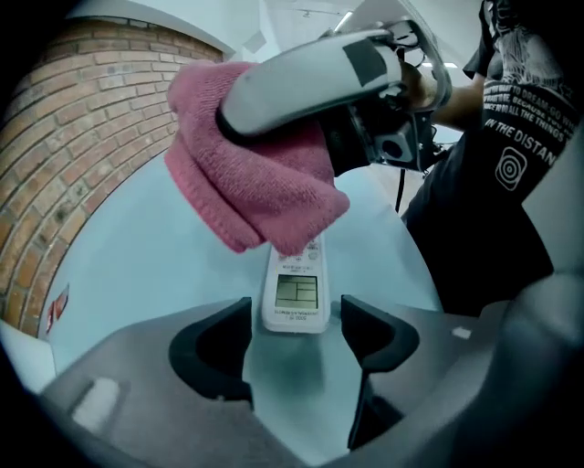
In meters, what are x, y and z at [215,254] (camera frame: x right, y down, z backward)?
(-0.082, 0.026, -0.130)

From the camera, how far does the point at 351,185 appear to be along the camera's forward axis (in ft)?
0.739

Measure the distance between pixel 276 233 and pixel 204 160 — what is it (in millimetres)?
51

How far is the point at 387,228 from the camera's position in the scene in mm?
163

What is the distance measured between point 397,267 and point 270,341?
0.144 metres

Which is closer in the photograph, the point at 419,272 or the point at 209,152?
the point at 209,152

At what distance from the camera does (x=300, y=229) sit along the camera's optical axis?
7.1 cm

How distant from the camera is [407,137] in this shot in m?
0.084

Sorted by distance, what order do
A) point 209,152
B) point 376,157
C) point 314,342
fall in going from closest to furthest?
point 209,152 < point 314,342 < point 376,157

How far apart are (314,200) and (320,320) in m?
0.077

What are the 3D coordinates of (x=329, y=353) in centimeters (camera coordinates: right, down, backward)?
(2.6, 9.2, -8.0)

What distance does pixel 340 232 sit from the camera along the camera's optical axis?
0.156 metres

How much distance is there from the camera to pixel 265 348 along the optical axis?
0.080m

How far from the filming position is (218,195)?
63mm

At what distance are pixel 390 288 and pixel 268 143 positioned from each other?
15.6cm

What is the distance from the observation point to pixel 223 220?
67 millimetres

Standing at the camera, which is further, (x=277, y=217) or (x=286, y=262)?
(x=286, y=262)
